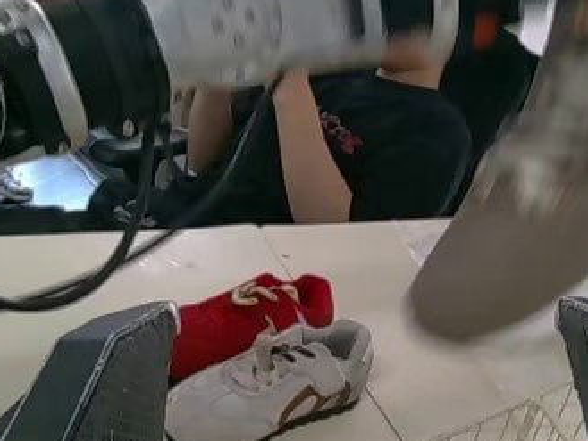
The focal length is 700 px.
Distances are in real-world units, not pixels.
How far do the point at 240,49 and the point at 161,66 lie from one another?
3.6cm

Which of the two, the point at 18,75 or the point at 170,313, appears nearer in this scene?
the point at 170,313

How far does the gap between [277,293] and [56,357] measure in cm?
48.2

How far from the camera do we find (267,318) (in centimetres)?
54.7

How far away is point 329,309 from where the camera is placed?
0.59 meters

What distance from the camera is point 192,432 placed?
460 mm

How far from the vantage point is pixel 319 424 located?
0.53 m

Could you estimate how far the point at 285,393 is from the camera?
476 mm

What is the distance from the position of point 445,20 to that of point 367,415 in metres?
0.33

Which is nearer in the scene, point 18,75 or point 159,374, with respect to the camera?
point 159,374

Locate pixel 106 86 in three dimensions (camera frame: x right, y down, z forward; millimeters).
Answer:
(-77, -55, 301)

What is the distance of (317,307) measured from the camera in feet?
1.90

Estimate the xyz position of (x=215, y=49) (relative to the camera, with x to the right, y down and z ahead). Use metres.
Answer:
(-0.034, -0.074, 0.317)

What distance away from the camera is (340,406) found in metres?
0.53

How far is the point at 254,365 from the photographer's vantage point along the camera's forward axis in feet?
1.65

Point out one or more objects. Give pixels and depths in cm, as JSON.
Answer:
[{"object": "dark shirt", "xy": [360, 136], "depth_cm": 104.4}]

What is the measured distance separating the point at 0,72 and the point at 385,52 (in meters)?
0.17
